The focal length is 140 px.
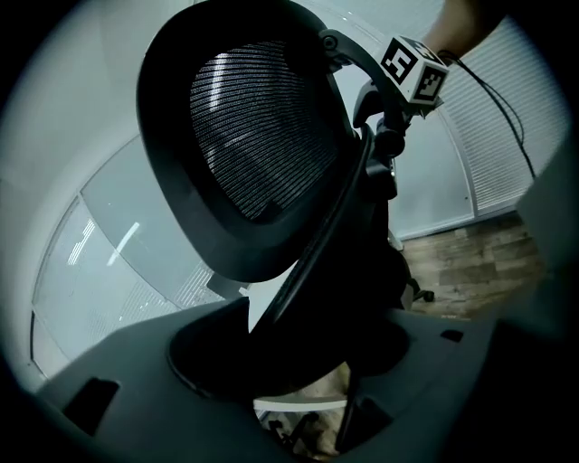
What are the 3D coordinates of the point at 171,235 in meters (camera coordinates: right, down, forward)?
(-0.798, 0.030, 0.749)

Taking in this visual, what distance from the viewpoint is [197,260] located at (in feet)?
2.627

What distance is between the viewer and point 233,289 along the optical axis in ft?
2.818

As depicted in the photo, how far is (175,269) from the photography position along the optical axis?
0.724 meters

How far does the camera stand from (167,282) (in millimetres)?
680

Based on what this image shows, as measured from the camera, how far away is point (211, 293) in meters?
0.796

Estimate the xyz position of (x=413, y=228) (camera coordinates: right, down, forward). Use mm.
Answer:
(988, -23, 873)

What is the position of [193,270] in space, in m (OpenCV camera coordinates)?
(-0.642, 0.263, 0.775)

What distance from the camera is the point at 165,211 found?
29.60 inches

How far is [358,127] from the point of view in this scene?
0.240m

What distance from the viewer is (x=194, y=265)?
0.784 meters

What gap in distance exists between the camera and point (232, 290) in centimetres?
85.5
